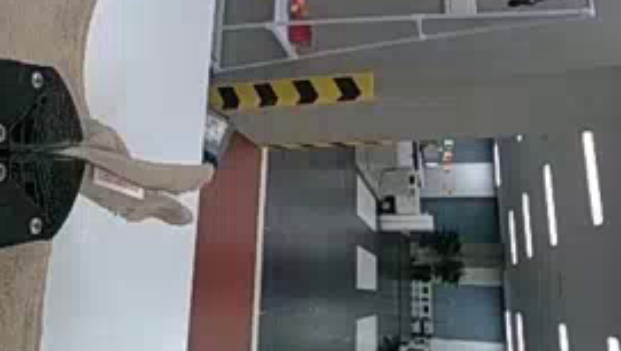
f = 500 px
Measured from the camera, point (x=3, y=269) is 0.9ft away.
The estimated distance from point (x=461, y=10) to point (x=599, y=118) is 2.8ft.
Looking through the camera, point (x=246, y=67) is about 7.4ft away.
